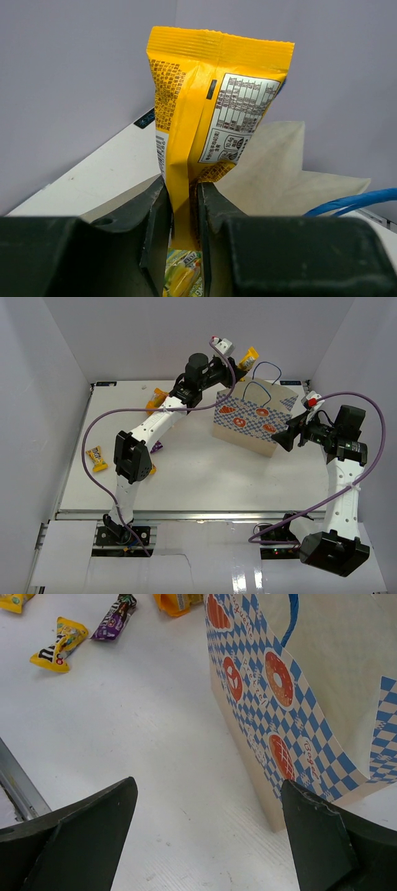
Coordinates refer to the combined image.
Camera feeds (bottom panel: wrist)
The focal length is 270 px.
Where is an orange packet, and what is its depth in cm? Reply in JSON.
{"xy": [175, 597], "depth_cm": 52.5}
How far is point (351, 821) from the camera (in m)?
0.088
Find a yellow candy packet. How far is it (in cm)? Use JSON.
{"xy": [58, 642], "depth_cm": 51.5}
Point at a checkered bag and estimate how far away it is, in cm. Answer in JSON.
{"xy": [275, 704], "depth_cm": 23.6}
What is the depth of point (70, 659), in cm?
54.8
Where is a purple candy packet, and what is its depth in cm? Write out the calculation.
Location: (113, 618)
Edges: (106, 613), (125, 624)
Span in the image = sqrt((125 - 106)**2 + (624 - 613)**2) = 22 px
True span ~ 4.3 cm
Distance = focal length * true span / span in the image = 270 * 4.3 / 22 = 52.8 cm
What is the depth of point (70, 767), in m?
0.463
